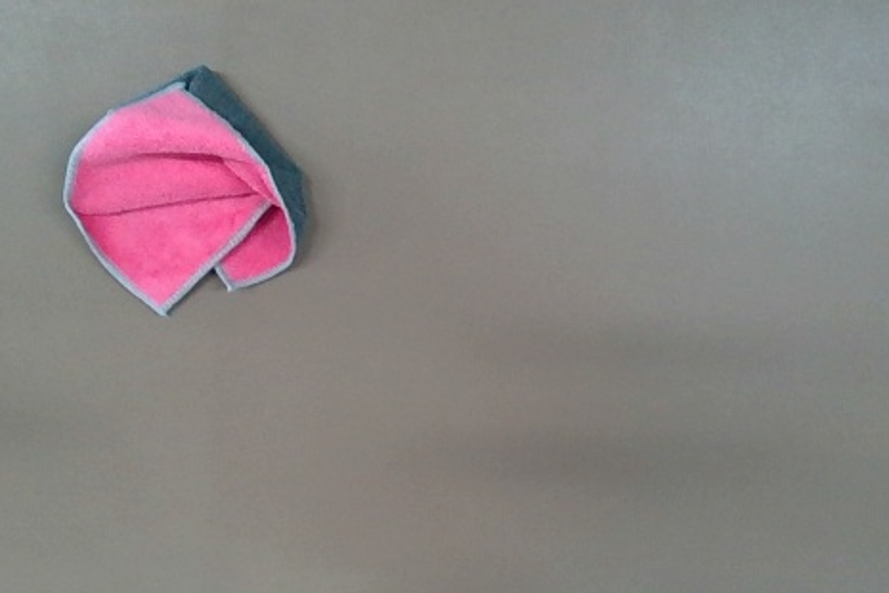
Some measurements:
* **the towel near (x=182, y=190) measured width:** 15 cm
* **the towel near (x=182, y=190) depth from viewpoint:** 51 cm
